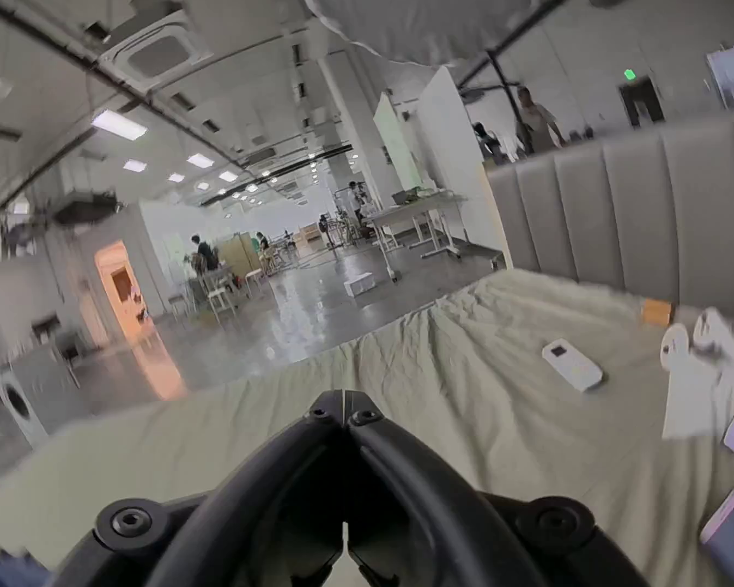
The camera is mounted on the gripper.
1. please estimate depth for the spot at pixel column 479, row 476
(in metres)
0.357m
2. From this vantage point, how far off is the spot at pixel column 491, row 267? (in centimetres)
243.6cm
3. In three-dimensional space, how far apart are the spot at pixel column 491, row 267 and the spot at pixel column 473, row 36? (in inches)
74.3in
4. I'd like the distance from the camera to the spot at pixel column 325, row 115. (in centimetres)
666.4cm
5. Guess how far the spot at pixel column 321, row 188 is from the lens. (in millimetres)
7014mm
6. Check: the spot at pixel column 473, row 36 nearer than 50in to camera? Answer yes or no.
yes
